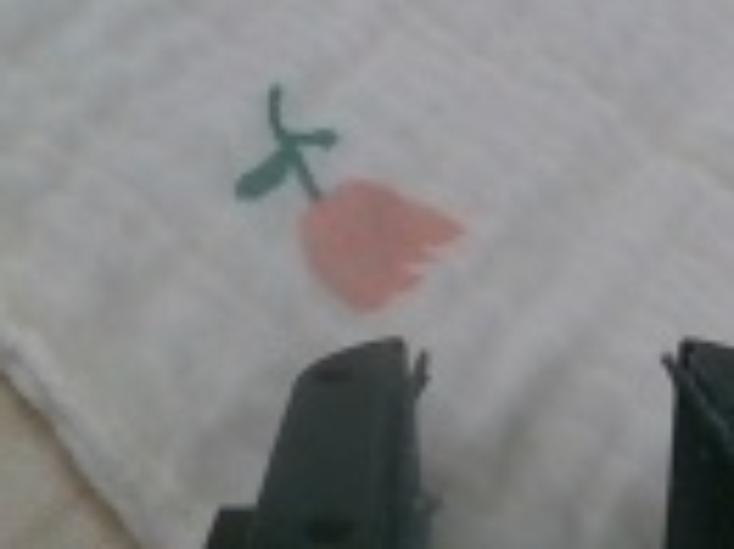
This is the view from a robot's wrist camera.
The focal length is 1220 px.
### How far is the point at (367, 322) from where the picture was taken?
~121 millimetres

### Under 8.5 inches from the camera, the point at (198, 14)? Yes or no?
yes

